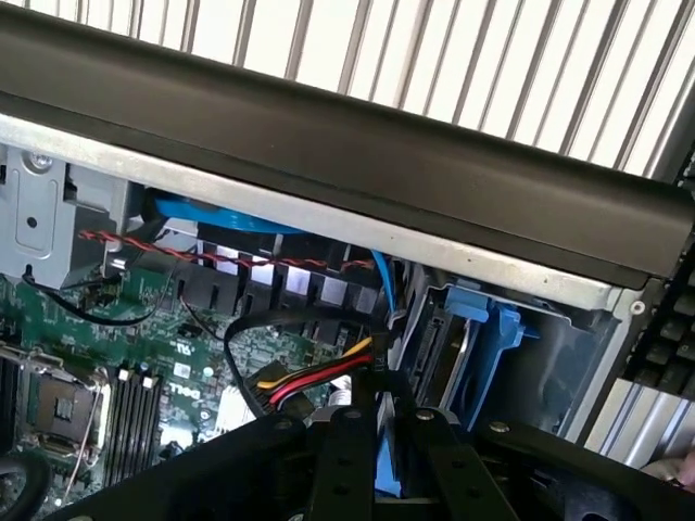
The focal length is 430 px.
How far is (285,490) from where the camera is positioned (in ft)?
0.315

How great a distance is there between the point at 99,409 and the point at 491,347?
0.335 meters

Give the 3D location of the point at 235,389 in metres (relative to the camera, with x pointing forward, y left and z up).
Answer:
(0.339, 0.089, -0.098)

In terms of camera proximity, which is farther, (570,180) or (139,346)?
(139,346)

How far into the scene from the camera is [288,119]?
0.479ft

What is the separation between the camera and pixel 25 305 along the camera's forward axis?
0.349m

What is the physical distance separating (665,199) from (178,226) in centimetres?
22.1

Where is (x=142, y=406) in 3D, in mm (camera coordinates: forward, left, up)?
(357, 172, -119)

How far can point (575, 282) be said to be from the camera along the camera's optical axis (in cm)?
15.1

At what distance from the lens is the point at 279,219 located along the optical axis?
15.6 cm

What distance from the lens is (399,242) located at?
0.153 metres

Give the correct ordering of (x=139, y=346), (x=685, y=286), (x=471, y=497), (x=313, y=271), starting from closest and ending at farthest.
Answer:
(x=471, y=497)
(x=313, y=271)
(x=685, y=286)
(x=139, y=346)

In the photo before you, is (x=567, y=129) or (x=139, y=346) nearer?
(x=567, y=129)

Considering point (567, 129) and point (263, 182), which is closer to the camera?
point (263, 182)

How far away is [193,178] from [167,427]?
11.33 inches

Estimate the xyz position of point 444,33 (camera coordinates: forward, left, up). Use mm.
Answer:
(295, -68, 162)

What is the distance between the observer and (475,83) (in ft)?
0.991

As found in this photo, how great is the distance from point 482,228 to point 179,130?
0.112m

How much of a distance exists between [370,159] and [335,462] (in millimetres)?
98

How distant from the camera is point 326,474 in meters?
0.079

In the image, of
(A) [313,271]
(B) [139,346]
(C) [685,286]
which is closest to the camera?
(A) [313,271]

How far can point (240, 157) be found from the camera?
15.0 cm

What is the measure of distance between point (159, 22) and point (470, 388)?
32.6 cm
